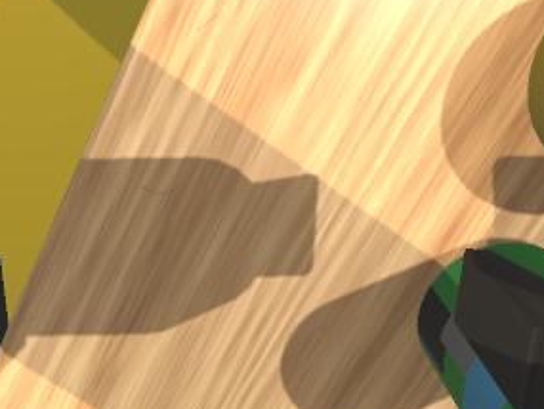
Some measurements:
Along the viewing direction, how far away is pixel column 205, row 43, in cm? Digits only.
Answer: 16.9
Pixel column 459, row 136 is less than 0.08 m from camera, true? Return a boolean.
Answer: false
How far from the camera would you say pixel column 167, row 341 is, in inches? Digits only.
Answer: 8.3
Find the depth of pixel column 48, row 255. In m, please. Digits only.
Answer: 0.190
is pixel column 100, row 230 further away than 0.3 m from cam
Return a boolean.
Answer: false
